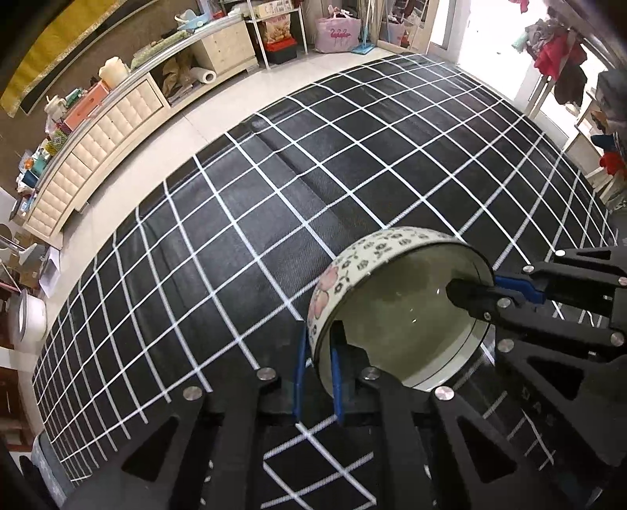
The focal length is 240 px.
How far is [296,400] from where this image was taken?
0.07 metres

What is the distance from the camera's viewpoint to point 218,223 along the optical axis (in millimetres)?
213

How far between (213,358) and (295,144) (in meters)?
0.23

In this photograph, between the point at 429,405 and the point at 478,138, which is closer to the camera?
the point at 429,405

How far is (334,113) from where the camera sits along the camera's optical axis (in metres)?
0.25

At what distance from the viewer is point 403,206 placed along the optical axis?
0.653 feet

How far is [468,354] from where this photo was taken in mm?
125

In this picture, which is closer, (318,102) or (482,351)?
(482,351)

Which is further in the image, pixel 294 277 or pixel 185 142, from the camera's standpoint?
pixel 185 142

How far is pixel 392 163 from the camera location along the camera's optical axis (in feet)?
0.71

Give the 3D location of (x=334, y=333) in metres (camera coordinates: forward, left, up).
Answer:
(0.102, -0.007, -0.031)

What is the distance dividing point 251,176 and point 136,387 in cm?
25.2

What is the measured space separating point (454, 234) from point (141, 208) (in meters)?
0.35

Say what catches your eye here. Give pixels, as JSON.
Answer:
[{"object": "long cream cabinet", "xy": [98, 156]}, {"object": "pink bag", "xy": [337, 31]}]

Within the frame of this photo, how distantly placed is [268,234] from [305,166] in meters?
0.08

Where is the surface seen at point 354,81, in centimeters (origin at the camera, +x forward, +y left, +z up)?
(27.2, -5.4, 26.3)

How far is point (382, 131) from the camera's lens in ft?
0.76

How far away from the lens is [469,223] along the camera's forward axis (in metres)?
0.19
